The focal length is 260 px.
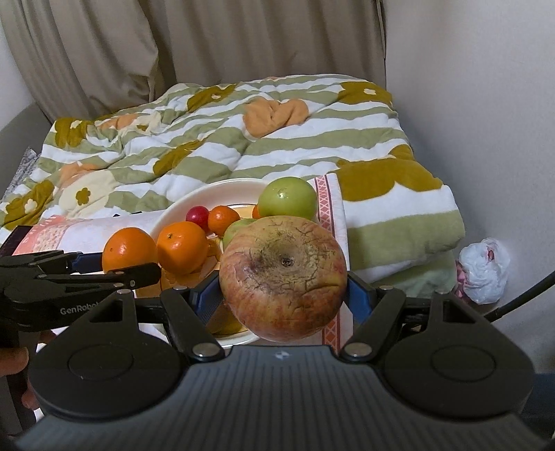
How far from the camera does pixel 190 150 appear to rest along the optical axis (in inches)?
29.05

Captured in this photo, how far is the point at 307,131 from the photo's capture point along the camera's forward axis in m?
0.757

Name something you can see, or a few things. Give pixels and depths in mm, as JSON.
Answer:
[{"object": "white plastic bag", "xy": [484, 271], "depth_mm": 451}, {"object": "cracked reddish-yellow apple", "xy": [283, 278], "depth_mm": 109}]

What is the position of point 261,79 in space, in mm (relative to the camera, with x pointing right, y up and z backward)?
(-93, 643, -1132)

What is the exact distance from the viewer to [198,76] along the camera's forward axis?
3.995ft

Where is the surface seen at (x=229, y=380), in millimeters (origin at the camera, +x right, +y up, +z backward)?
(-11, -36, -46)

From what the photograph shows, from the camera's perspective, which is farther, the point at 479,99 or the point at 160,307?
the point at 479,99

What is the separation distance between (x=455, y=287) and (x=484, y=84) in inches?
19.85

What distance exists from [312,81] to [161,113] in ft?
2.216

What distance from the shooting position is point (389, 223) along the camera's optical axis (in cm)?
40.0

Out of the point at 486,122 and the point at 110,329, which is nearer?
the point at 110,329

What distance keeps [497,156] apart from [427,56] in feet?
1.409

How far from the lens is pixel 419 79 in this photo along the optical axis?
2.427ft

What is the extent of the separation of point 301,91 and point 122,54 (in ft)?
3.132

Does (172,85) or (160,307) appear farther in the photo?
(172,85)

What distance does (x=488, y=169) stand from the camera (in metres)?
0.481

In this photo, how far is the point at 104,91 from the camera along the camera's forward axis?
1.093 m

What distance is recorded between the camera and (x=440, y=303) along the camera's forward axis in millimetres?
73
